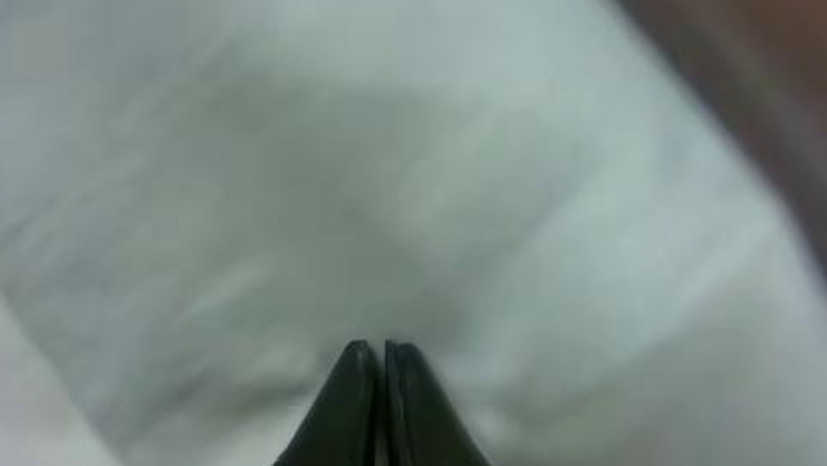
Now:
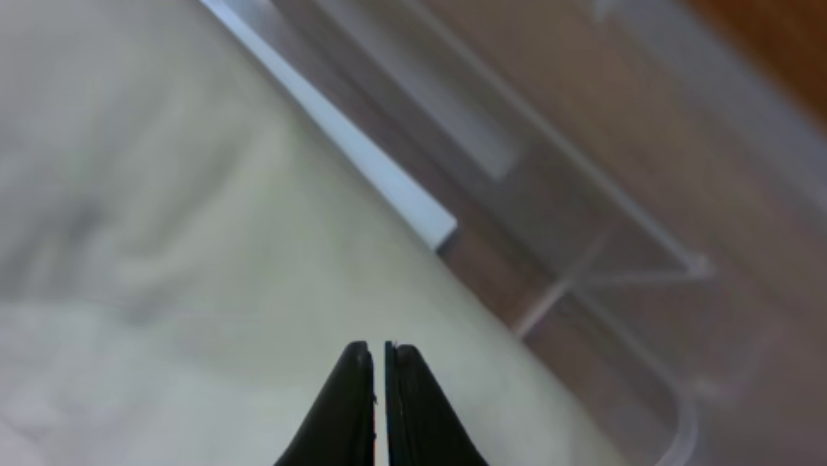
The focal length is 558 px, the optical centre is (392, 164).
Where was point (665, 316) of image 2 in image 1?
out of view
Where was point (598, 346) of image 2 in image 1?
out of view
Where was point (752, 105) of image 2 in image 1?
out of view
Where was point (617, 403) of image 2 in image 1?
out of view
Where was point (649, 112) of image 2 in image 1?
out of view
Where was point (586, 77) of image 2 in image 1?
out of view
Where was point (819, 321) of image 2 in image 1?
out of view
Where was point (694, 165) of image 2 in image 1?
out of view
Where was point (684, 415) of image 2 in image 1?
out of view
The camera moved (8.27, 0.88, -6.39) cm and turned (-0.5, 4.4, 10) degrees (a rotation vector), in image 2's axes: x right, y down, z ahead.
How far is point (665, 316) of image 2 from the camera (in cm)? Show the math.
Same point in image 1: out of view, so can't triangulate
Depth ~ 21.5 cm
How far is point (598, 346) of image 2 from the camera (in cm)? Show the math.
Same point in image 1: out of view, so can't triangulate
Depth ~ 21.0 cm
